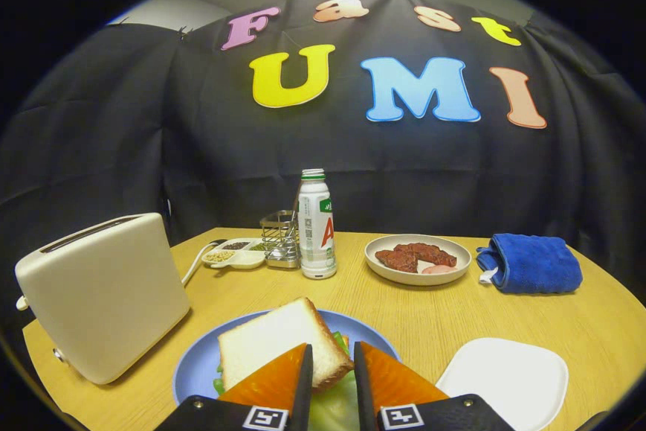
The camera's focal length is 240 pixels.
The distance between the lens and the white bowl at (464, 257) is 0.428 m.
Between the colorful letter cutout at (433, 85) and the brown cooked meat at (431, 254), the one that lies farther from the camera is the colorful letter cutout.
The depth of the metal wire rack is 0.451 m.
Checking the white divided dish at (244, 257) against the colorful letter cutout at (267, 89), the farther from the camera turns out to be the colorful letter cutout.
